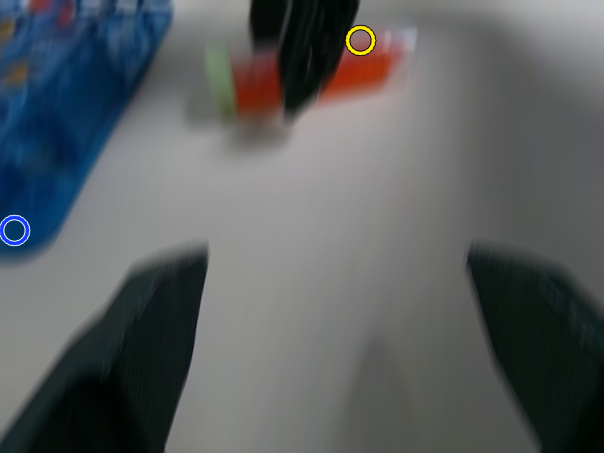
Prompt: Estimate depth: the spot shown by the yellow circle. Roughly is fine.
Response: 21 centimetres

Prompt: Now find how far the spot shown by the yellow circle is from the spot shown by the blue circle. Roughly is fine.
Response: 20 centimetres

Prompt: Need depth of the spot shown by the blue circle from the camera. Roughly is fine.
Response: 17 centimetres

